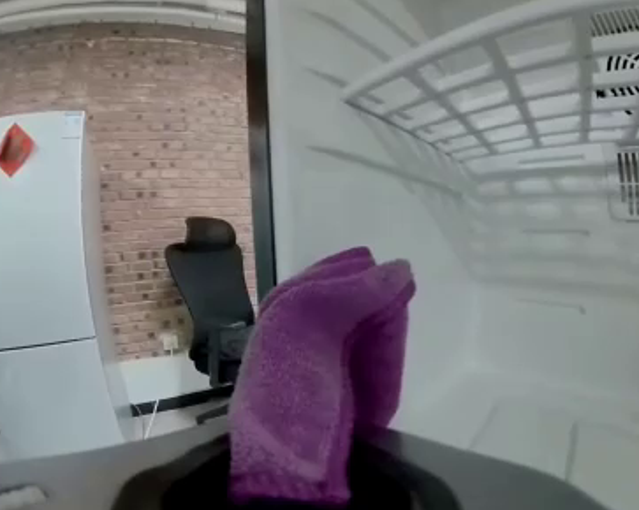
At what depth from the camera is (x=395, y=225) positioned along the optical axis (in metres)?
0.152

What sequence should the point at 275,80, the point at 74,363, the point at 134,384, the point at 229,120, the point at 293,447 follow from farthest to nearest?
the point at 229,120, the point at 134,384, the point at 74,363, the point at 275,80, the point at 293,447

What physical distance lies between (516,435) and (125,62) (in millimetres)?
2033

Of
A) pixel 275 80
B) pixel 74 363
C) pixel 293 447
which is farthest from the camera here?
pixel 74 363

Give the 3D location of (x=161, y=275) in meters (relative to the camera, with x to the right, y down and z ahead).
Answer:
(-0.855, 0.096, 1.291)

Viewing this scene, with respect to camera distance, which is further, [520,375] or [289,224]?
[520,375]

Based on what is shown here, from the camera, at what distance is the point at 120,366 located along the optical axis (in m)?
1.089

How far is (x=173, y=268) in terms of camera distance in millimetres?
1078

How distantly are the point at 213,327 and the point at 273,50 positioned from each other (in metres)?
1.027

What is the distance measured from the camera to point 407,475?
58mm

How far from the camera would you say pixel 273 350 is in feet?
0.279

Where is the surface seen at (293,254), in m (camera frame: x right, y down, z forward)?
(-0.011, 0.000, 0.110)

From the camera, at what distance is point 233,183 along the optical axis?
1521 millimetres

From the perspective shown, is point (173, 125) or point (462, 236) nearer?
point (462, 236)

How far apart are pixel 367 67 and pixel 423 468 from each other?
0.184 meters

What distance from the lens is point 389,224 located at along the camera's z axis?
0.489ft

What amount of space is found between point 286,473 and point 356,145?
5.53 inches

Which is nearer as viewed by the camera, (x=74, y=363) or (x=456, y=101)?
(x=456, y=101)

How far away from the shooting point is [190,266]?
1.145 metres

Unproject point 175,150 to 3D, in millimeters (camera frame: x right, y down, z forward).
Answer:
(-791, -607, 1335)

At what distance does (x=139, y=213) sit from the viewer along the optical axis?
123.5 cm

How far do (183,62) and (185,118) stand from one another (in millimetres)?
396

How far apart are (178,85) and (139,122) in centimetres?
33.3
